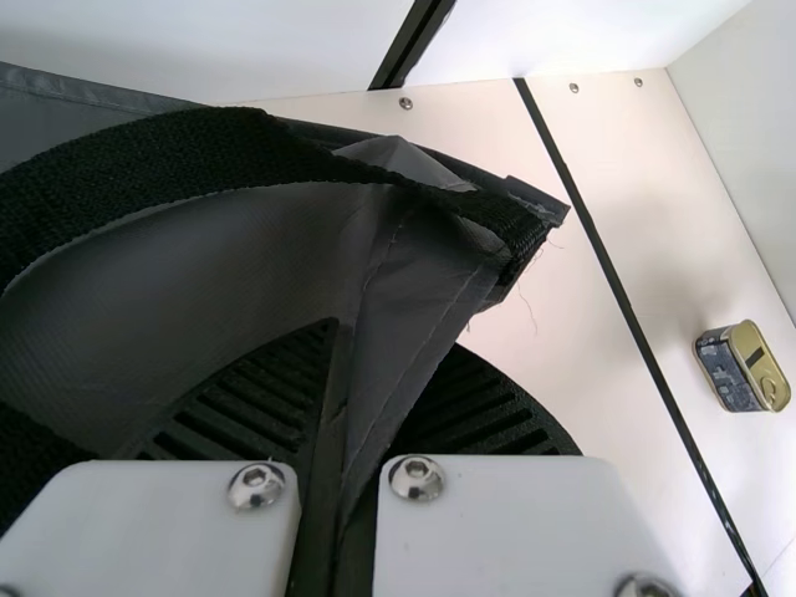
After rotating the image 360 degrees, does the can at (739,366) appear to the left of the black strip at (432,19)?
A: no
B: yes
A
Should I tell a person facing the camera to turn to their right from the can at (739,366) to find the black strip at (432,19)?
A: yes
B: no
A
